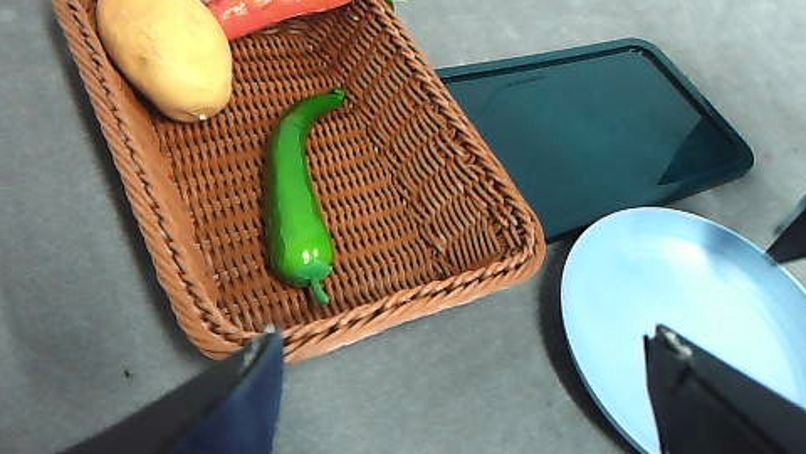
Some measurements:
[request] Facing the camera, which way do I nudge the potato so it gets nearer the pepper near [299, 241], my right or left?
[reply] left
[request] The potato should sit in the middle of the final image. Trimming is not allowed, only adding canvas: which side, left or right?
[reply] left
